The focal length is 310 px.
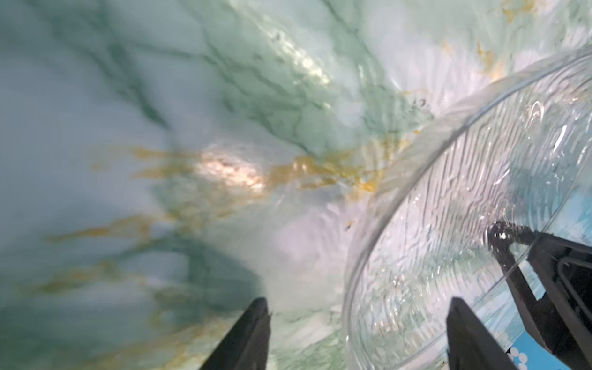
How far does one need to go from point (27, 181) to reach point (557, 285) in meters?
0.208

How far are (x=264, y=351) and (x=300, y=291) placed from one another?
0.81 inches

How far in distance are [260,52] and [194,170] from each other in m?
0.027

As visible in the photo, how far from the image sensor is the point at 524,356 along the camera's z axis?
26.50 inches

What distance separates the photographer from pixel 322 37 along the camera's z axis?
0.063 metres

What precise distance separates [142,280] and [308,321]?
0.071m

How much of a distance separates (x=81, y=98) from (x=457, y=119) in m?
0.101

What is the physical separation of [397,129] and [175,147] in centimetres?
5.9

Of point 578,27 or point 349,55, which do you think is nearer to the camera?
point 349,55

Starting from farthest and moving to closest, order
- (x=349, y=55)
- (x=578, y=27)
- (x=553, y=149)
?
(x=553, y=149) → (x=578, y=27) → (x=349, y=55)

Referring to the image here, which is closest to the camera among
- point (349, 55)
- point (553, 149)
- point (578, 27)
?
point (349, 55)

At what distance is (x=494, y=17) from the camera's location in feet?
0.261

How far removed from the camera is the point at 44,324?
79mm

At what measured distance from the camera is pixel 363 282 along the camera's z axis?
0.448ft

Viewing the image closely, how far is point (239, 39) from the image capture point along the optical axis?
2.26 inches

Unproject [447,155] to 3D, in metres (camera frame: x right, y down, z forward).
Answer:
(0.058, -0.010, 0.111)

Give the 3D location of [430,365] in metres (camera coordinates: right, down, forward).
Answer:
(0.129, 0.158, 0.304)

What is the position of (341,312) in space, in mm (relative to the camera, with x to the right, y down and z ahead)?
(21, 50, 143)

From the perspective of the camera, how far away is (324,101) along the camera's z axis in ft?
0.240

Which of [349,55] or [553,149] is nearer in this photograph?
[349,55]

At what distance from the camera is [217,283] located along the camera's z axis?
95 millimetres

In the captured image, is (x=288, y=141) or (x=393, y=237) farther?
(x=393, y=237)

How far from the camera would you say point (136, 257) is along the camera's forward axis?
7.8cm
